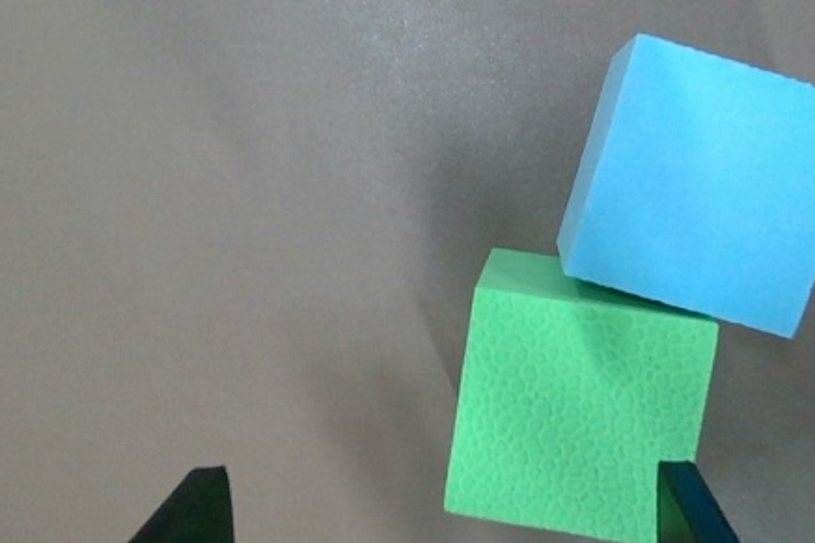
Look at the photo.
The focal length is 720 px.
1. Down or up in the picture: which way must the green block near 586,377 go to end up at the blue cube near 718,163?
up
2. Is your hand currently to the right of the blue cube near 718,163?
nope
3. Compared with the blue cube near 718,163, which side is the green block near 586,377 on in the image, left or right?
left
